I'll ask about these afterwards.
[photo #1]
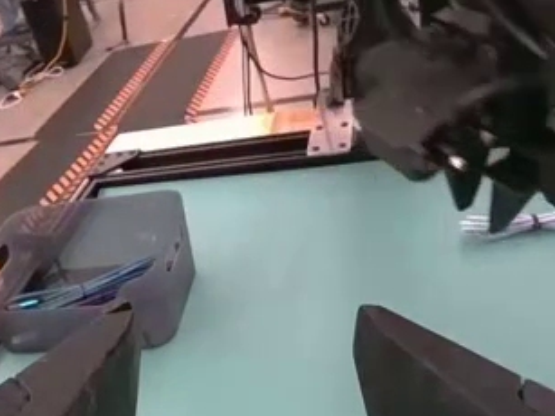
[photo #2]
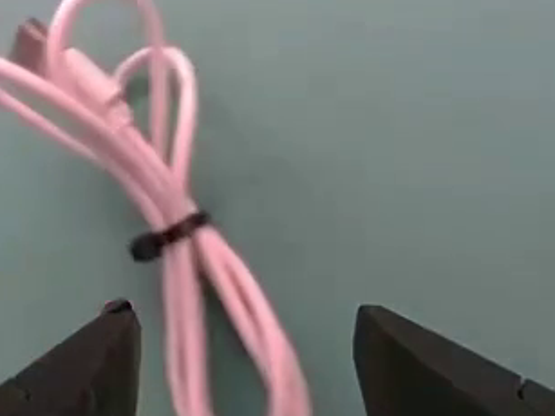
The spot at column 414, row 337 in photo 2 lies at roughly 0.09 meters from the camera.
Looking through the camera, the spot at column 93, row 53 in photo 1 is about 4.47 meters away.
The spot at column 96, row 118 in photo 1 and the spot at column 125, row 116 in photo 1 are 0.32 meters apart.
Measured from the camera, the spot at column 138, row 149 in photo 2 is 0.14 meters away.
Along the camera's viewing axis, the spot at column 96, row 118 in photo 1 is 3.39 meters out.
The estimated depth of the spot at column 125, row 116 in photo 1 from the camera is 3.17 meters.
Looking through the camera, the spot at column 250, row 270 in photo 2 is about 0.15 meters away.
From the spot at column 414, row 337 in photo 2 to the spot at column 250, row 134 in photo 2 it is 0.08 meters.
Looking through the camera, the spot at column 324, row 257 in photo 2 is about 0.15 meters away.
